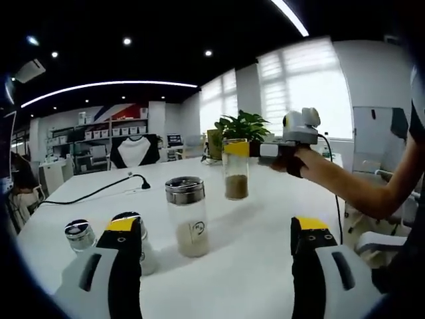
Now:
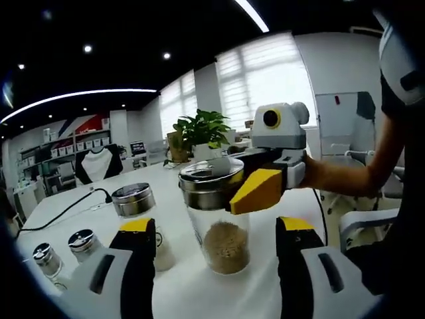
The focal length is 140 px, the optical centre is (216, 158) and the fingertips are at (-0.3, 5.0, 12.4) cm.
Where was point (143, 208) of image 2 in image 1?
[194, 199]
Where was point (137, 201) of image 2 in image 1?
[190, 192]
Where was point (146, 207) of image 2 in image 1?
[197, 198]
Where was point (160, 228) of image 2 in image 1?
[203, 218]
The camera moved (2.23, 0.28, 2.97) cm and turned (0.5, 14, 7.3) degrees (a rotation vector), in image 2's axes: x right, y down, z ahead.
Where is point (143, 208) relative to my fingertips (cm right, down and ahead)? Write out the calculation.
Same point in image 1: (194, 199)
Lens distortion: too large to triangulate
Depth ≈ 13.4 cm
Right of the camera ≈ -8.3 cm
Down from the camera ≈ 5.6 cm
From the fingertips = (right, down, depth) - fingertips = (-8.3, 5.6, 13.4) - (-0.3, 5.0, 12.4) = (-8.0, 0.6, 1.0) cm
Between the fingers? no
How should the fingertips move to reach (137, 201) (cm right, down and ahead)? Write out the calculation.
Same point in image 1: (190, 192)
Lens distortion: too large to triangulate
Depth ≈ 13.1 cm
Right of the camera ≈ -8.8 cm
Down from the camera ≈ 4.7 cm
From the fingertips = (right, down, depth) - fingertips = (-8.8, 4.7, 13.1) - (-0.3, 5.0, 12.4) = (-8.5, -0.3, 0.7) cm
Between the fingers? no
